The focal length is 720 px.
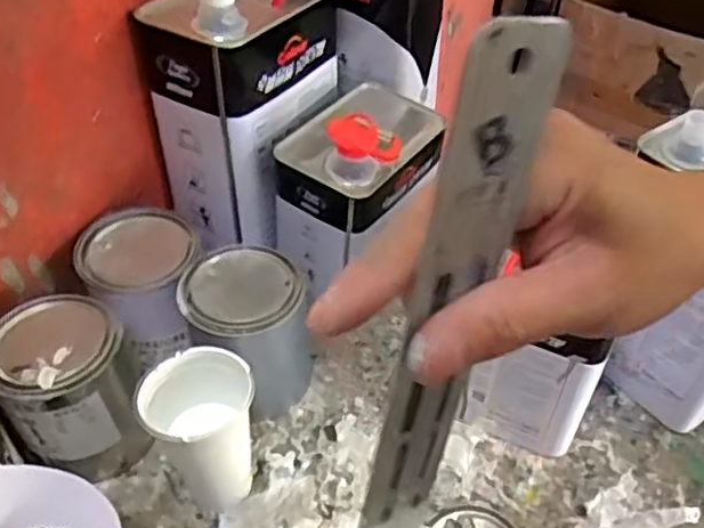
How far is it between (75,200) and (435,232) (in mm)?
561

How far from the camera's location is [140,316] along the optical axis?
2.224 feet

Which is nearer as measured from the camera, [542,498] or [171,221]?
[542,498]

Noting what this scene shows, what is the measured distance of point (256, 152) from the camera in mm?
688

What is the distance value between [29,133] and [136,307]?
0.543 feet

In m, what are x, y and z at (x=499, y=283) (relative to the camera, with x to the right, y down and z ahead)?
(0.044, 0.006, 0.209)

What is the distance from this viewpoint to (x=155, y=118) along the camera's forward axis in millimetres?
703

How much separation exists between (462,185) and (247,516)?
1.643 ft

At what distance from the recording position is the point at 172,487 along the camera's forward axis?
2.100 ft

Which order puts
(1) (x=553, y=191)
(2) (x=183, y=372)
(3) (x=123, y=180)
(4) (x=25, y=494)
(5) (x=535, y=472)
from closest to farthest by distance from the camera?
(1) (x=553, y=191)
(4) (x=25, y=494)
(2) (x=183, y=372)
(5) (x=535, y=472)
(3) (x=123, y=180)

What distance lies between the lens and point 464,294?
206 millimetres

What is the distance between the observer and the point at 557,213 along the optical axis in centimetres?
20.6

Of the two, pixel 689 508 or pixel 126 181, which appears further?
pixel 126 181

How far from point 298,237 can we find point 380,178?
0.346 ft

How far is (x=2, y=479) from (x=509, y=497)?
1.309ft

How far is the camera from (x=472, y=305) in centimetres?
20.3

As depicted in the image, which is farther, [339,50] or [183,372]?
[339,50]

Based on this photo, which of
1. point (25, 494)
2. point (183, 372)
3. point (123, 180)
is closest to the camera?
point (25, 494)

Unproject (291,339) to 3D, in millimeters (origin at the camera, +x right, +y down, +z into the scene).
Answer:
(-59, 76, 729)

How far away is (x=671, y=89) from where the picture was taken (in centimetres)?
96.3

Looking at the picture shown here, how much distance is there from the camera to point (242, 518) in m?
0.609

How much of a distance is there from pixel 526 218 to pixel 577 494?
503 mm

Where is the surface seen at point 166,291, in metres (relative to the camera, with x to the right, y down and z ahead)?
(-0.165, 0.026, 0.673)
